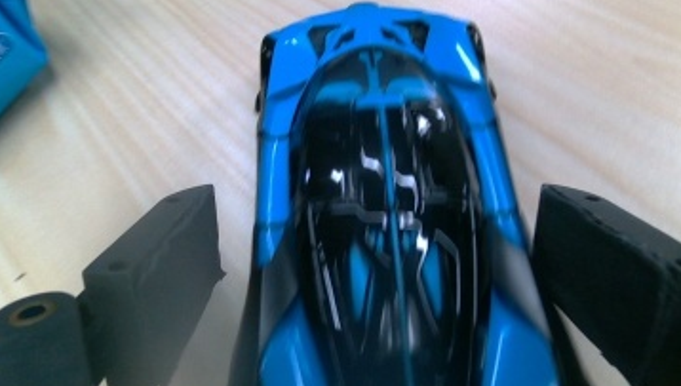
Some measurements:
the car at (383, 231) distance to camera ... 7 centimeters
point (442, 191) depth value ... 8 centimeters
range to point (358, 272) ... 7 centimeters
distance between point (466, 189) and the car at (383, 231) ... 2 centimeters
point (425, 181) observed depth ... 8 centimeters
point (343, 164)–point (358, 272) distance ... 2 centimeters
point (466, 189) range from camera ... 8 centimeters
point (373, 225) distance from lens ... 7 centimeters
